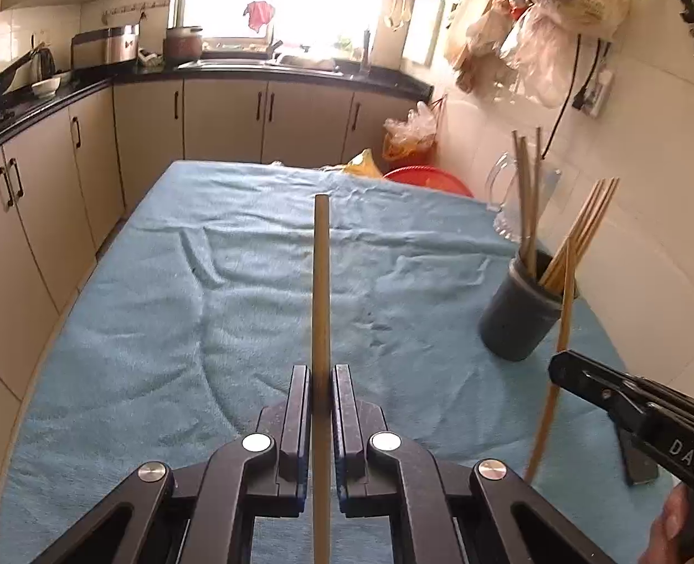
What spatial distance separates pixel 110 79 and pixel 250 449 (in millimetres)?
1635

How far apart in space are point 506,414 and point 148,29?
219.4 cm

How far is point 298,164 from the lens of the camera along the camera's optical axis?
1483mm

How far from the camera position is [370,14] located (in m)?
1.464

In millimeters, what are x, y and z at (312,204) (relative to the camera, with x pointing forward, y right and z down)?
(494, -50, -115)

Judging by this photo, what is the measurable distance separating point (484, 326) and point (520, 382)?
0.076 m

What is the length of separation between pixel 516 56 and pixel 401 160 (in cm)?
73.4

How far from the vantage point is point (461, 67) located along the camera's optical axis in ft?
2.998

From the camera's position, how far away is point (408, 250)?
45.0 cm

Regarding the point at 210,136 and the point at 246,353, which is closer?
the point at 246,353

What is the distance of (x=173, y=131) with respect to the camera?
1.268 m

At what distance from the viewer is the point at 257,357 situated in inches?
10.89

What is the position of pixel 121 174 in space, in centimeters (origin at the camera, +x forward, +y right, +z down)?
(134.7, -109.7, -53.8)

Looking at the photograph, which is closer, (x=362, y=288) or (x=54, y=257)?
(x=362, y=288)

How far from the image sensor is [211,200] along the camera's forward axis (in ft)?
1.474

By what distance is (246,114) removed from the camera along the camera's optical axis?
1.288 meters

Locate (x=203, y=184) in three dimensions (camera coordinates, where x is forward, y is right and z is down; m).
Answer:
(0.481, -0.221, -0.154)

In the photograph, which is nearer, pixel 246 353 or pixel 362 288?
pixel 246 353

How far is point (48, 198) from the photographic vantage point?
78.9cm

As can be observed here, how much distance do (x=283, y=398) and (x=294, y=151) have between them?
1375 millimetres

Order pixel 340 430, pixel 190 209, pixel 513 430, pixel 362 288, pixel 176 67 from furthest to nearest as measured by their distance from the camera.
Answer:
pixel 176 67, pixel 190 209, pixel 362 288, pixel 513 430, pixel 340 430

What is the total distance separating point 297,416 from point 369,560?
168 millimetres

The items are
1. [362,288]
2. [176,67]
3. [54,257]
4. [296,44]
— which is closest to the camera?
[362,288]
